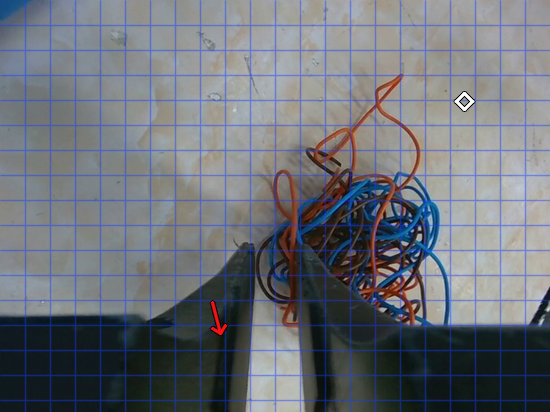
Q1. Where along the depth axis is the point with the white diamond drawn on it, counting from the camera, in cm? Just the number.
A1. 23.9

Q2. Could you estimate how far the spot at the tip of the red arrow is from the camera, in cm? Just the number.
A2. 7.5

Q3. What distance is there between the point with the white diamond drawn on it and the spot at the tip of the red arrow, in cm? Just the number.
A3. 23.2

